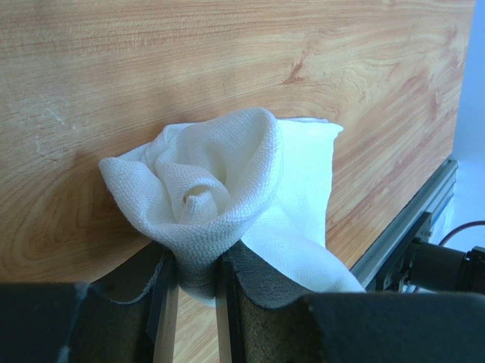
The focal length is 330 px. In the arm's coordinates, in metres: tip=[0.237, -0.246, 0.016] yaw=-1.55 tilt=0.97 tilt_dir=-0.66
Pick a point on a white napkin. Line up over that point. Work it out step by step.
White napkin: pixel (213, 189)
Spot straight below the gripper: (181, 220)
Gap right in the picture: about -0.019 m, after correcting for the viewing angle (in raw pixels, the point is right of the landing spot)
Gap up in the picture: about 0.023 m
Picture right, in the arm's axes = (cos(yaw), sin(yaw)) = (cos(-1.55), sin(-1.55)) = (0.021, -1.000)
Picture up, in the arm's axes = (-sin(yaw), cos(yaw)) = (1.000, 0.021)
Move = gap right * picture right + gap up * picture up = -0.019 * (0.021, -1.000) + 0.023 * (1.000, 0.021) = (0.023, 0.019) m
Goal = tip + move = (0.237, -0.246) + (0.023, 0.019) = (0.260, -0.227) m
Length of the move = sqrt(0.023^2 + 0.019^2) = 0.030 m
Already lined up (within 0.02 m)? 0.030 >= 0.02, so no
